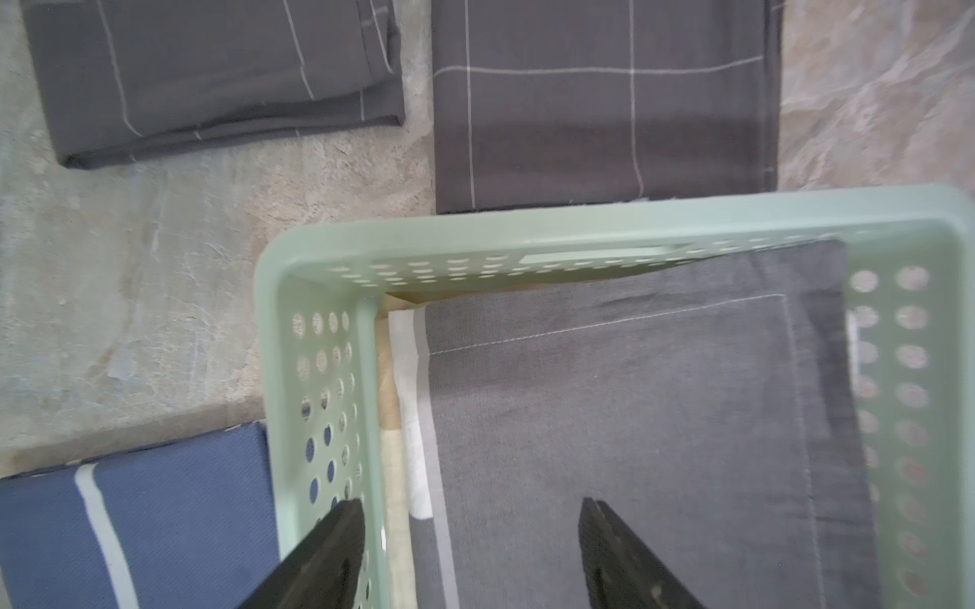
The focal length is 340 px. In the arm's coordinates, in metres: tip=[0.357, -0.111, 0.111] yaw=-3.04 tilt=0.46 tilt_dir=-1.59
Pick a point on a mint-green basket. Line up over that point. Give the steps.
Mint-green basket: pixel (326, 269)
Spot straight below the gripper: (471, 416)
Gap right in the picture ≈ -0.054 m
Gap up in the picture ≈ 0.064 m
Picture right, in the arm's axes = (cos(yaw), sin(yaw)) = (cos(-3.04), sin(-3.04)) = (-0.995, -0.101)
Picture up, in the arm's axes = (-sin(yaw), cos(yaw)) = (0.101, -0.995)
Move = gap right × picture right + gap up × picture up = -0.054 × (-0.995, -0.101) + 0.064 × (0.101, -0.995) = (0.060, -0.058) m
Target = tip + move = (0.357, -0.111) + (0.060, -0.058) = (0.417, -0.169) m
Distance to move = √(0.060² + (-0.058)²) = 0.083 m
Lined up before the move (within 0.02 m)? 0.083 ≥ 0.02, so no
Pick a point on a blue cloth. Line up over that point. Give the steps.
Blue cloth: pixel (188, 498)
Spot straight below the gripper: (471, 416)
Gap right in the picture ≈ -0.147 m
Gap up in the picture ≈ -0.041 m
Picture right, in the arm's axes = (cos(yaw), sin(yaw)) = (cos(-3.04), sin(-3.04)) = (-0.995, -0.101)
Picture up, in the arm's axes = (-sin(yaw), cos(yaw)) = (0.101, -0.995)
Move = gap right × picture right + gap up × picture up = -0.147 × (-0.995, -0.101) + (-0.041) × (0.101, -0.995) = (0.142, 0.056) m
Target = tip + move = (0.357, -0.111) + (0.142, 0.056) = (0.499, -0.055) m
Distance to move = √(0.142² + 0.056²) = 0.153 m
Lined up before the move (within 0.02 m)? 0.153 ≥ 0.02, so no
